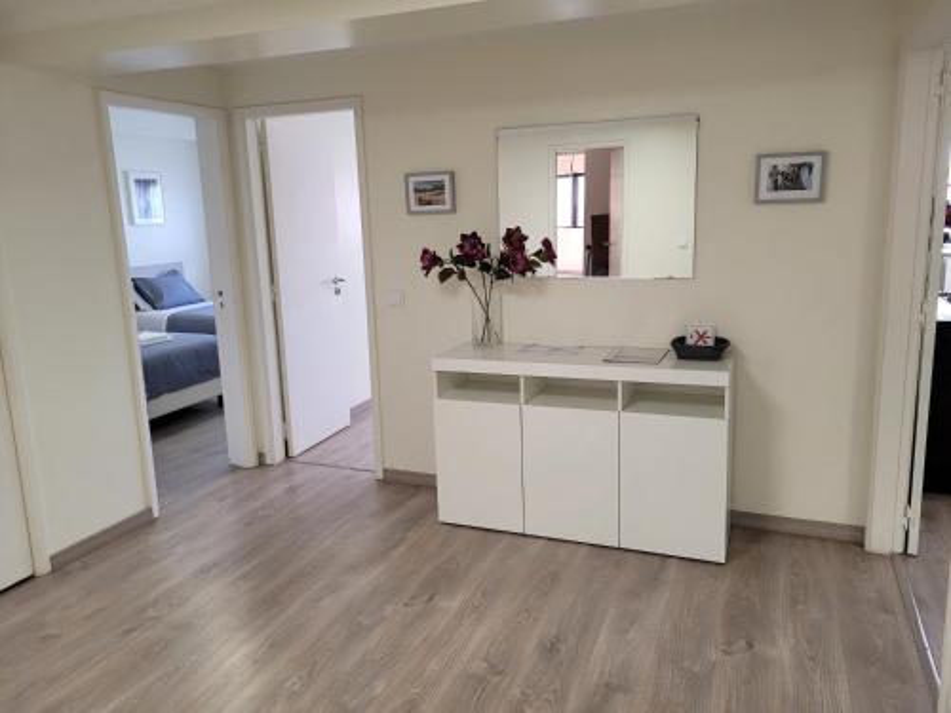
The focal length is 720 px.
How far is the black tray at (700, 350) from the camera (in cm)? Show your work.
Endpoints: (670, 345), (730, 346)
True size ≈ 25.7 cm
Apparent size = √((730 - 670)² + (346 - 345)²) = 60 px
Depth = focal length × true size / apparent size = 720 × 25.7 / 60 = 308.4 cm
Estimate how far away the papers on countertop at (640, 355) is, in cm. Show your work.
Endpoints: (604, 357), (664, 358)
True size ≈ 26.9 cm
Apparent size = √((664 - 604)² + (358 - 357)²) = 60 px
Depth = focal length × true size / apparent size = 720 × 26.9 / 60 = 322.8 cm
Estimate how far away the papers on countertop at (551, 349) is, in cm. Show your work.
Endpoints: (520, 347), (581, 351)
True size ≈ 29.5 cm
Apparent size = √((581 - 520)² + (351 - 347)²) = 61 px
Depth = focal length × true size / apparent size = 720 × 29.5 / 61 = 348.2 cm
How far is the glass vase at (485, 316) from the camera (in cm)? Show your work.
Endpoints: (486, 296), (489, 345)
True size ≈ 25.5 cm
Apparent size = √((489 - 486)² + (345 - 296)²) = 49 px
Depth = focal length × true size / apparent size = 720 × 25.5 / 49 = 374.7 cm
